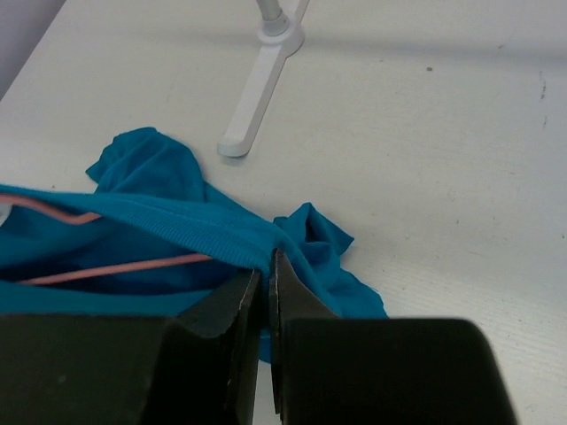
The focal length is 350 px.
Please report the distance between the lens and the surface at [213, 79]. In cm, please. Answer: 48.4
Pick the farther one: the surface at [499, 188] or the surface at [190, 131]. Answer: surface at [190, 131]
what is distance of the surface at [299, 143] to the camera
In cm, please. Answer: 40.6
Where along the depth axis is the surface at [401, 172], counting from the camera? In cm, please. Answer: 35.7
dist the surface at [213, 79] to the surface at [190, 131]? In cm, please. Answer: 8.5
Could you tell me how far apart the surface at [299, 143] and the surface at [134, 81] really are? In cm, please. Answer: 30.9
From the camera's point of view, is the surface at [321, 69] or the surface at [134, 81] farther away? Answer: surface at [134, 81]
